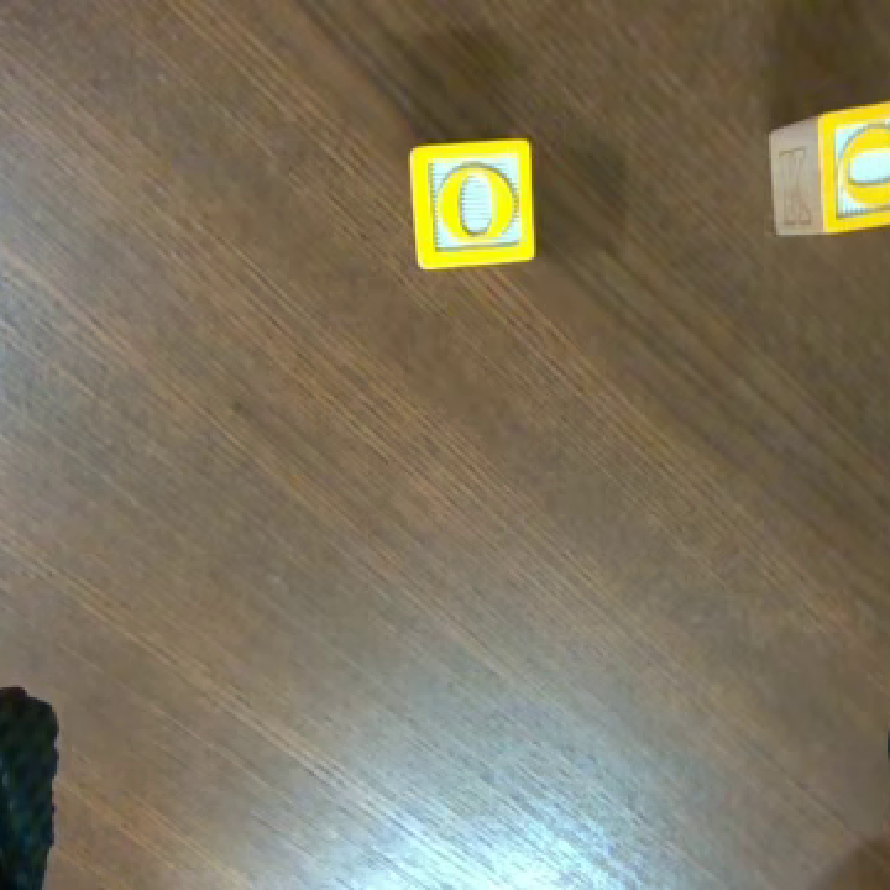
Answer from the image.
Prompt: What two moves in the plane at right angles to the fingers would put the TCP in line with the yellow-faced cube at <473, 181>, in meters? Just the number. Positive means left and up.
Response: [-0.007, 0.043]

Prompt: Is the yellow-faced cube at <473, 181> still farther away than 0.2 meters along the line the tool tip is pointing?
Response: no

